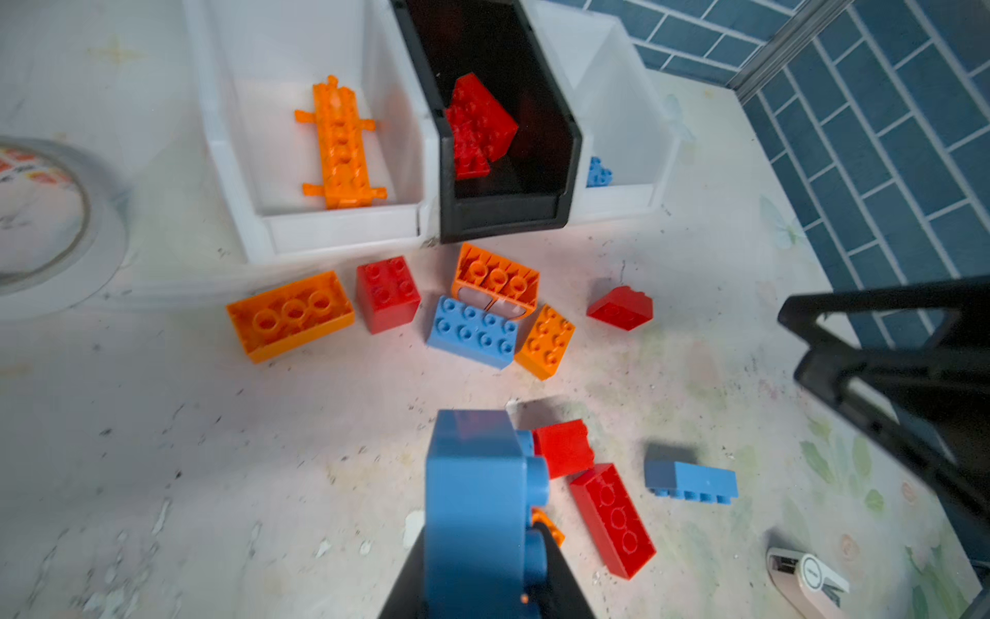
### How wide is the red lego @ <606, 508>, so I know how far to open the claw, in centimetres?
Approximately 3.6 centimetres.

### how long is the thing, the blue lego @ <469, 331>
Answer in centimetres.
Approximately 6.3 centimetres.

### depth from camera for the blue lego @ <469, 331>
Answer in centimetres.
Approximately 24.9 centimetres.

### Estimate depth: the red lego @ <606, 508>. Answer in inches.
Approximately 9.7 inches.

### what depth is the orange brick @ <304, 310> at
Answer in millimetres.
Approximately 218 millimetres.

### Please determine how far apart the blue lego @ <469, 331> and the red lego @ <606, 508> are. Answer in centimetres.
Approximately 15.3 centimetres.

